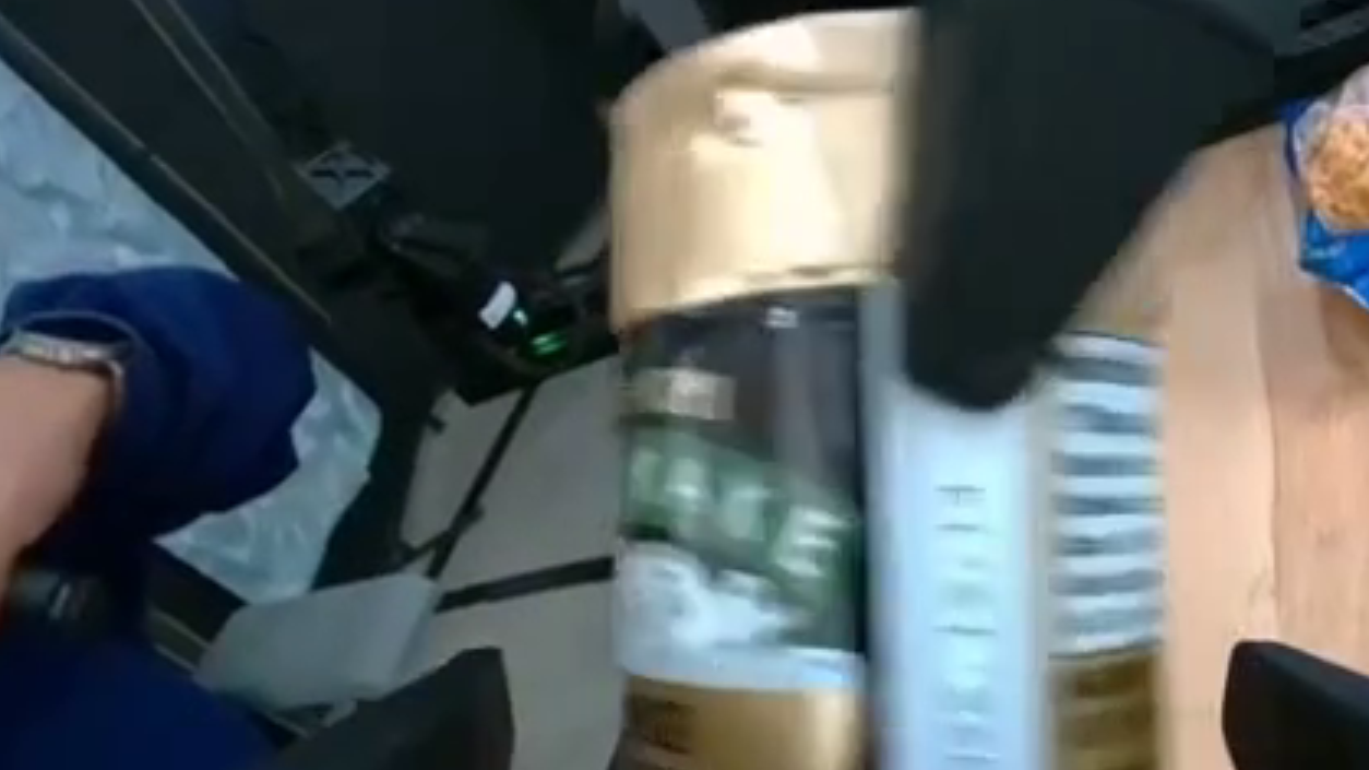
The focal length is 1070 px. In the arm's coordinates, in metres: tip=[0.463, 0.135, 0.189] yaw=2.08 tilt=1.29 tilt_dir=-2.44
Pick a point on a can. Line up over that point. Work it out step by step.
Can: at (869, 601)
Where the gripper would land: (896, 704)
Gap right in the image: about 0.009 m (measured parallel to the ground, though from here the point appears left of the landing spot)
Gap up in the image: about -0.008 m (measured parallel to the ground, though from here the point appears above the landing spot)
Image right, in the arm's axes = (cos(yaw), sin(yaw)) = (cos(2.08), sin(2.08)) = (-0.487, 0.873)
Image up, in the arm's axes = (-sin(yaw), cos(yaw)) = (-0.873, -0.487)
Move = gap right * image right + gap up * image up = 0.009 * (-0.487, 0.873) + (-0.008) * (-0.873, -0.487) = (0.003, 0.012) m
Target = tip + move = (0.463, 0.135) + (0.003, 0.012) = (0.466, 0.147) m
Distance to move = sqrt(0.003^2 + 0.012^2) = 0.012 m
Lined up before moving (within 0.02 m)? 0.012 < 0.02, so yes
